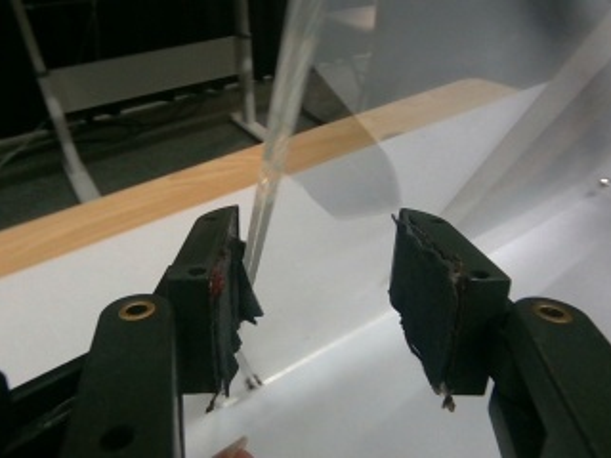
[request] Distance to point (8, 184) exceeds distance to point (344, 397) by how much? Reply in plain English.
[reply] Point (8, 184) is farther from the camera than point (344, 397) by 127.8 centimetres.
[request] Now find how far point (568, 260) is from point (344, 397). Reply in plain English.
[reply] The vector from point (344, 397) to point (568, 260) has a length of 17.9 centimetres.
[request] Depth to point (149, 130), please. Reply in plain English.
[reply] The range from the camera to point (149, 130) is 186.4 centimetres.
[request] What distance separates point (8, 56) from the camera? Reply in plain English.
[reply] Judging by eye, point (8, 56) is 150.5 centimetres from the camera.
[request] Is the distance from the camera to point (207, 359) greater than the distance to point (568, 260)?
[reply] Nope
